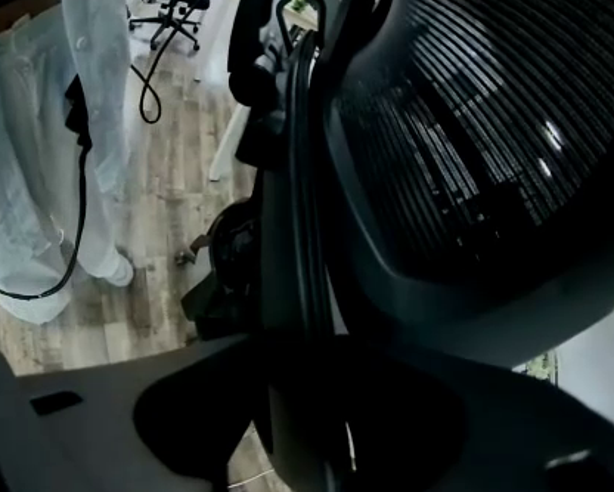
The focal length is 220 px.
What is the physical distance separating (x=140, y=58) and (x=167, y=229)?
4.502 ft

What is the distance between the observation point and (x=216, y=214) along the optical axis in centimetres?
109.3

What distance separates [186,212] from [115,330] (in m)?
0.62

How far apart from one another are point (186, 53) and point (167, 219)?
149.5 cm

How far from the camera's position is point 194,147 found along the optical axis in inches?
44.27

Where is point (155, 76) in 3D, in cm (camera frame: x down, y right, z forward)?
(-114.5, -104.2, 108.4)

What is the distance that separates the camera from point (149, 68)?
1063 mm

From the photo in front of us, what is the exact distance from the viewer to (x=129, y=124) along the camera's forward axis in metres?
0.92

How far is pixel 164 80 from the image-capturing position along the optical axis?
1115 millimetres

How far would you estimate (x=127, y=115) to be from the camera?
92.3 cm

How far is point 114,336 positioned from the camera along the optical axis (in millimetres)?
684

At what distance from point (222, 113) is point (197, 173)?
564 millimetres

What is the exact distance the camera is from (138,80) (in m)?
1.00

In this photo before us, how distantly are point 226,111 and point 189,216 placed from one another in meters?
0.86

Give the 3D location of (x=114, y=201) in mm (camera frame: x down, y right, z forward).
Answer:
(-186, -886, 814)

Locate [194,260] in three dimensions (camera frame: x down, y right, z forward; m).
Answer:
(0.073, -0.509, 0.943)

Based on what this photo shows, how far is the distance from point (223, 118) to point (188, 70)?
22.31 inches

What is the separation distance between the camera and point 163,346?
0.78 m
